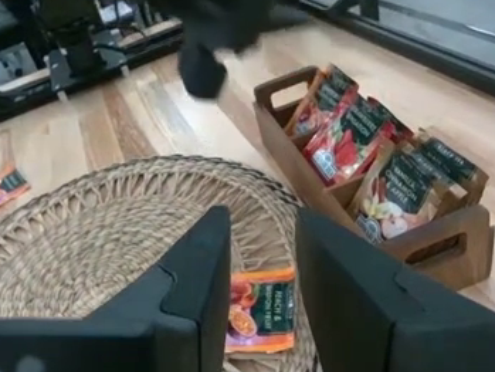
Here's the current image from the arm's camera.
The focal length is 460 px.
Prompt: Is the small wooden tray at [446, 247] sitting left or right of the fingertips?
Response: Right

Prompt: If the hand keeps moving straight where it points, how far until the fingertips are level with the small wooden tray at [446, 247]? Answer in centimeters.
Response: Around 14.5 cm

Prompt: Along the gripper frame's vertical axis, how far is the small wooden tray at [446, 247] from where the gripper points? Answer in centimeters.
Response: 10.3 cm down

